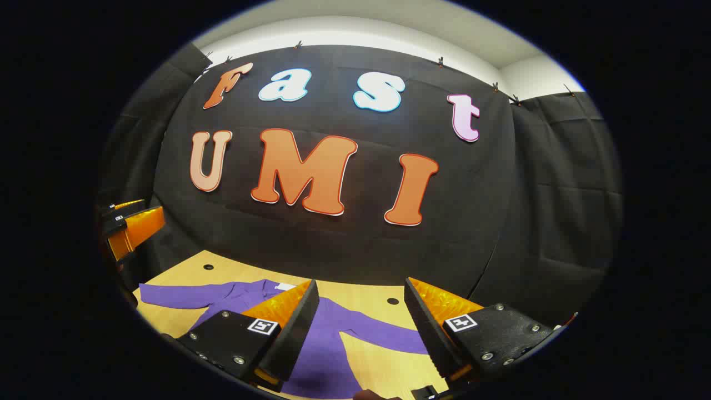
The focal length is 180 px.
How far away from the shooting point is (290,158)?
0.556 metres

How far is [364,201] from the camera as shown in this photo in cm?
63.1

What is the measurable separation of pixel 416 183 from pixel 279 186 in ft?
1.632

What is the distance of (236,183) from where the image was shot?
56.9 centimetres

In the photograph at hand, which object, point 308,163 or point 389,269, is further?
point 389,269

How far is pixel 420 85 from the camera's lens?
0.552 metres

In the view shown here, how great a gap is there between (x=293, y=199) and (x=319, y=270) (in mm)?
384

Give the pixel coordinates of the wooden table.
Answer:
[371, 297]

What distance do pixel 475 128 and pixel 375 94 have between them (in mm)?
477

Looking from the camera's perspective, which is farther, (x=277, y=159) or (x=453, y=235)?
(x=453, y=235)

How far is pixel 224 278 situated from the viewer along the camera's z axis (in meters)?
0.533

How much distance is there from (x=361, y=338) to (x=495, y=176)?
0.936 metres

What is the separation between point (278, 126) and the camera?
0.529 m

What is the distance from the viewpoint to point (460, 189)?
0.659 meters

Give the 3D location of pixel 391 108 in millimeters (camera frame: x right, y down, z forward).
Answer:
(126, -403, 561)

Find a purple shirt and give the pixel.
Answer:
(324, 344)

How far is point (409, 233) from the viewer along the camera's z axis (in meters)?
0.694

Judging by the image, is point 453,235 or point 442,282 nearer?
point 453,235

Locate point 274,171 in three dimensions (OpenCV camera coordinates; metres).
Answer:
(-0.285, -0.131, 0.565)
